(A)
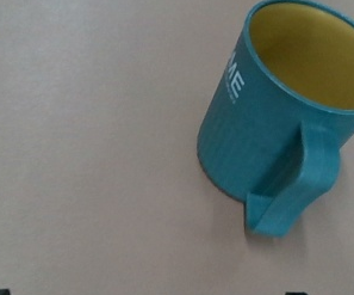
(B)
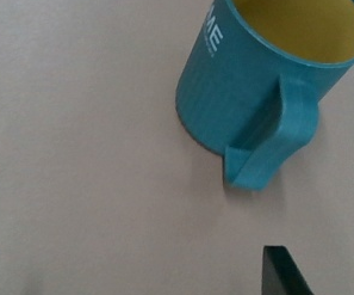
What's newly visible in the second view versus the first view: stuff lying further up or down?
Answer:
Down
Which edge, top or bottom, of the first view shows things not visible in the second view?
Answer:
Top
